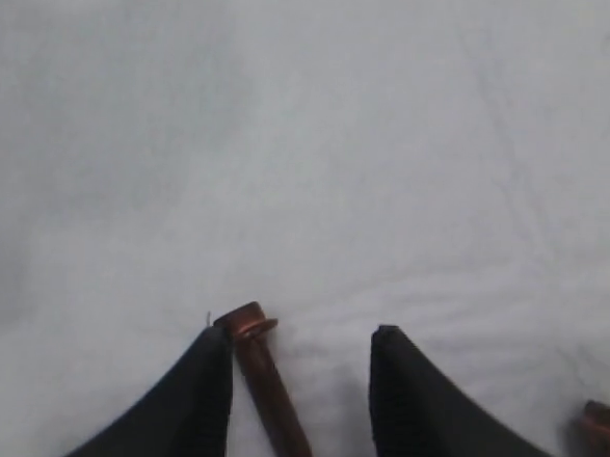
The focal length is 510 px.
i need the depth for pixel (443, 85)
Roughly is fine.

16 centimetres

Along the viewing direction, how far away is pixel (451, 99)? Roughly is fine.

16 centimetres

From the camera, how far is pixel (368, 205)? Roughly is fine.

16 centimetres

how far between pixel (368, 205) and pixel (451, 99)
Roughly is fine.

4 centimetres

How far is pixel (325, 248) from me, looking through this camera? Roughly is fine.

16 centimetres

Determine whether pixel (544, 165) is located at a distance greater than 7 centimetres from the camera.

yes

